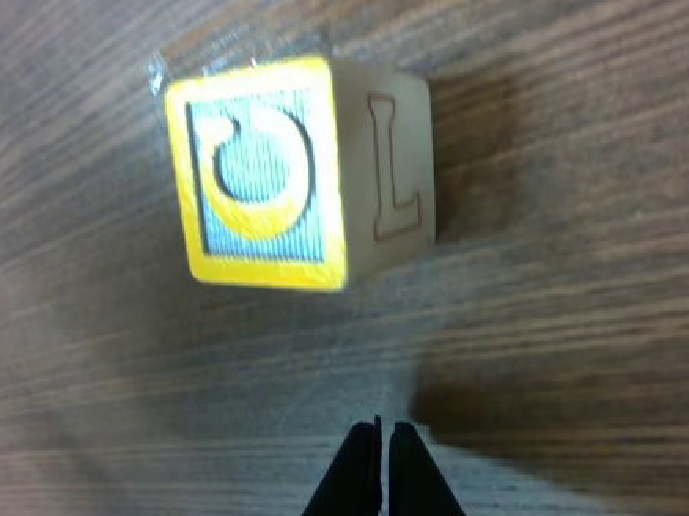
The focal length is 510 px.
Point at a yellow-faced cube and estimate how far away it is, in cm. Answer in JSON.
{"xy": [302, 148], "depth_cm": 6.3}
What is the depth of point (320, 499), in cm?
6.4
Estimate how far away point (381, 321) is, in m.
0.100
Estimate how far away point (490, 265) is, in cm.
8.7
